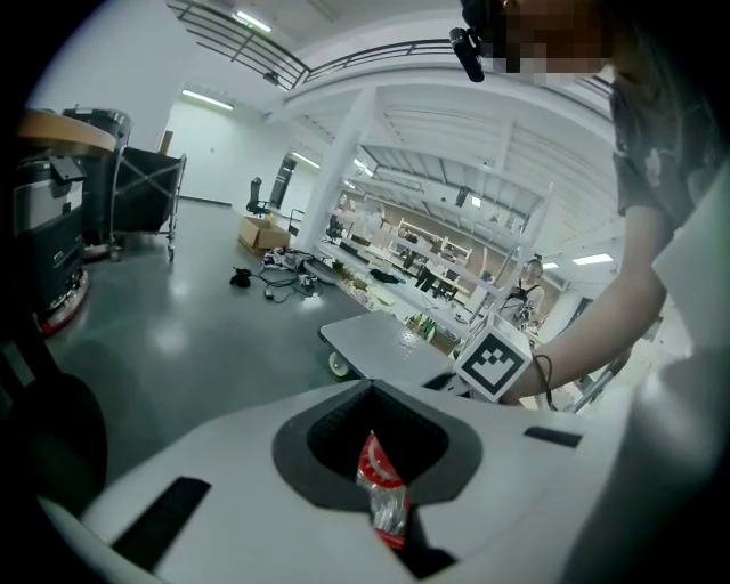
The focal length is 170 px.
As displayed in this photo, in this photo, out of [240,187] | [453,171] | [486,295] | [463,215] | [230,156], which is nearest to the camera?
[463,215]

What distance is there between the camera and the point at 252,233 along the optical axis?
1588 millimetres

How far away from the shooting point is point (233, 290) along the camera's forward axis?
101.9cm

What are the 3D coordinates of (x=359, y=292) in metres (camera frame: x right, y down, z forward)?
(-0.109, -0.017, 2.144)

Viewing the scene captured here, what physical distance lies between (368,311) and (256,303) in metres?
0.955

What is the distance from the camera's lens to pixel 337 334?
818 millimetres

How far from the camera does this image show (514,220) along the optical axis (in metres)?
1.009

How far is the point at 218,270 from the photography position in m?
1.114

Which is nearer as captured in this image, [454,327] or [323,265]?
[454,327]

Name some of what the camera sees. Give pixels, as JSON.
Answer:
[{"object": "plastic wrapper", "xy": [383, 479]}]

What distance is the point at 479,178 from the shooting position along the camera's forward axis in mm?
1222

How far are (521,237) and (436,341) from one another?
1.180 meters

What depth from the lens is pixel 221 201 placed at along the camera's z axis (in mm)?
3395

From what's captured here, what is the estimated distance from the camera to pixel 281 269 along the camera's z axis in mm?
1601

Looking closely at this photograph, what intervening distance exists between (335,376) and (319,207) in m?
1.741

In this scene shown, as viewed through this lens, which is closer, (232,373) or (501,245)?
(232,373)

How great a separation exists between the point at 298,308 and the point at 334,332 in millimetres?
505

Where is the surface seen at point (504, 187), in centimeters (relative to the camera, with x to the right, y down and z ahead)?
(116.2, -91.1, 110.8)
